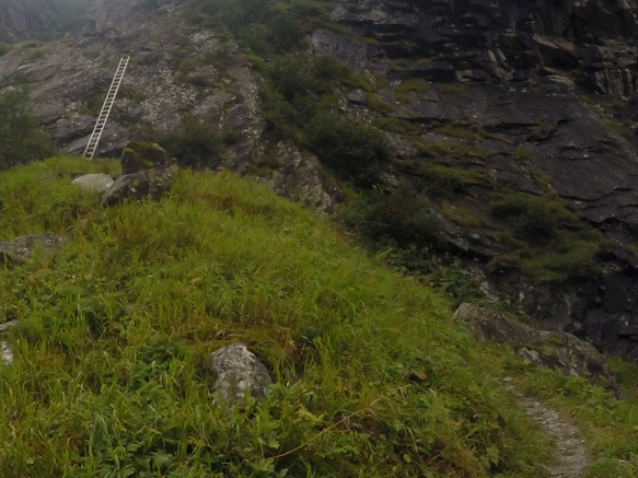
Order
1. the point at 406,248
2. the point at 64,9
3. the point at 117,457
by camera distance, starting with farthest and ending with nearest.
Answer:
the point at 64,9 > the point at 406,248 > the point at 117,457

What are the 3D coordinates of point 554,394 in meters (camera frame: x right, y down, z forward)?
(2.60, 1.68, 7.42)

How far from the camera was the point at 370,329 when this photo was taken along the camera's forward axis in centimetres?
530

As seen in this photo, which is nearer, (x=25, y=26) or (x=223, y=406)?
(x=223, y=406)

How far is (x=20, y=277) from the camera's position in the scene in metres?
5.10

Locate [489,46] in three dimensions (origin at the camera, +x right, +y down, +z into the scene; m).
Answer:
(6.57, -7.57, 22.89)

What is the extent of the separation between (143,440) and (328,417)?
118cm

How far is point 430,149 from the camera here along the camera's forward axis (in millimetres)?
17993

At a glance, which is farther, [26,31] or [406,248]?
[26,31]

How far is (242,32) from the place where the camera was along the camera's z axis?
71.8 feet

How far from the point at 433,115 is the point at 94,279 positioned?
16845mm

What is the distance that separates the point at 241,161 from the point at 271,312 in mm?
10858

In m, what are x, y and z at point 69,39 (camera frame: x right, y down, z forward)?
(-10.48, -8.30, 22.50)

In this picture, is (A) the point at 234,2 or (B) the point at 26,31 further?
(B) the point at 26,31

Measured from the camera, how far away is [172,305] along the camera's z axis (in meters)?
4.62

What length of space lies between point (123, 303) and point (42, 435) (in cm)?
173

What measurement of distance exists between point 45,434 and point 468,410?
328 centimetres

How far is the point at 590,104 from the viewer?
2180 centimetres

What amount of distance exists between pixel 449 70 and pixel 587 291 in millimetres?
10453

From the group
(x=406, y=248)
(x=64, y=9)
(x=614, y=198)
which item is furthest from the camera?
(x=64, y=9)

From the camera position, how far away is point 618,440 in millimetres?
5696

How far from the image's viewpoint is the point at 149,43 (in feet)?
69.1

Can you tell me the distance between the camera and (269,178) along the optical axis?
14718 mm
